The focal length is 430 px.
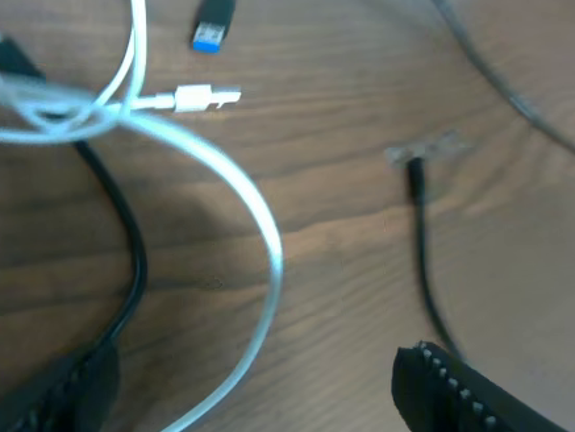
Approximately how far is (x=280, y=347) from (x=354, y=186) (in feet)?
0.302

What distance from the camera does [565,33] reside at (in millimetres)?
487

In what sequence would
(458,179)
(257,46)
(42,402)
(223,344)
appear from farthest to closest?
(458,179), (257,46), (223,344), (42,402)

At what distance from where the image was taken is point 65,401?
76 millimetres

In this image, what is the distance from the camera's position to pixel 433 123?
27.8 centimetres

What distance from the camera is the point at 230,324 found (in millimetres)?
155

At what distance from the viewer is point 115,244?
143mm

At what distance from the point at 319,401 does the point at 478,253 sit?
13.8 cm

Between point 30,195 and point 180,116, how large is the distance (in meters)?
0.068

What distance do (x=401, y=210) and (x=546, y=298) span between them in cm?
11.8

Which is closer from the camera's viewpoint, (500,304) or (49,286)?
(49,286)

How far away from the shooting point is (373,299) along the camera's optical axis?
19.5 cm

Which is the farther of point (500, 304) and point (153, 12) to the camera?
point (500, 304)

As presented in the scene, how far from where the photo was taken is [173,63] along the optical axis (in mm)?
187

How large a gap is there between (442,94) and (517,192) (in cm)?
8.4

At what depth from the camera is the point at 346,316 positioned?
0.184 meters

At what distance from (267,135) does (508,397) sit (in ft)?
0.496

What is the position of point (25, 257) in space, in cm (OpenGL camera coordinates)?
(-8.2, -1.3, -12.7)

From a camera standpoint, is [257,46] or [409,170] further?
[409,170]

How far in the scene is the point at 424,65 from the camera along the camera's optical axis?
11.82 inches

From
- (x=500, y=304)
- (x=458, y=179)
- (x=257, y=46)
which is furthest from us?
(x=458, y=179)

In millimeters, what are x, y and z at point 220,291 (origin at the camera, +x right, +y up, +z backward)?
(-25, -28, -158)

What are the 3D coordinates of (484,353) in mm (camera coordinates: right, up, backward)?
(99, -69, -221)
